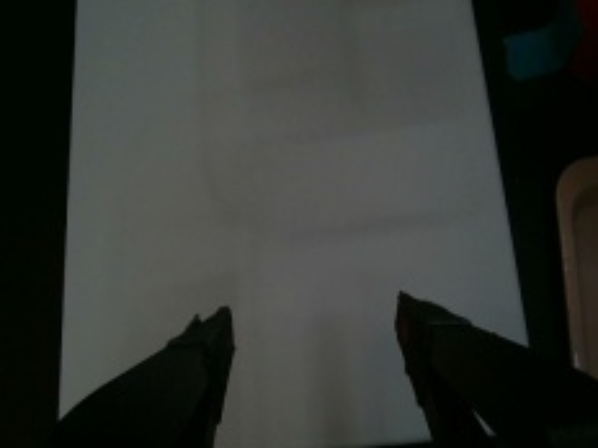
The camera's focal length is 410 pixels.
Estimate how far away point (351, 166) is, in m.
0.24
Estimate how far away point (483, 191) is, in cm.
22.4
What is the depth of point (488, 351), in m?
0.10
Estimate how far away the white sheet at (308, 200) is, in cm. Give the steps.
Actual span ≈ 26.6 cm
Edges: (68, 200), (503, 200)
Span in pixels = 503 - 68 = 435 px
Depth = focal length * actual span / span in pixels = 410 * 26.6 / 435 = 25.1 cm
